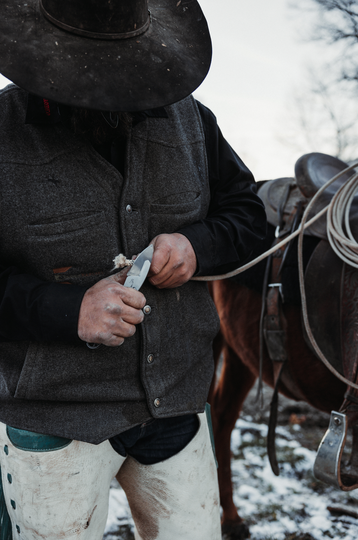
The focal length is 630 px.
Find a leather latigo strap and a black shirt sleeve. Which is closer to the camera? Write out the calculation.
Leather latigo strap: pixel (275, 347), depth ≈ 171.5 cm
Black shirt sleeve: pixel (225, 206), depth ≈ 132.5 cm
Comparison: 132.5 < 171.5
Closer: black shirt sleeve
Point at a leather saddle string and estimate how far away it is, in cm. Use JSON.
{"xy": [264, 289], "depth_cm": 174.6}
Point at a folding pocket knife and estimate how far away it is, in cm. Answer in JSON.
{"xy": [135, 275], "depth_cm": 112.6}
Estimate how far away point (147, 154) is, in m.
1.229
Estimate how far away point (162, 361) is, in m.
1.208
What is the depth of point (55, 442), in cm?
114.3
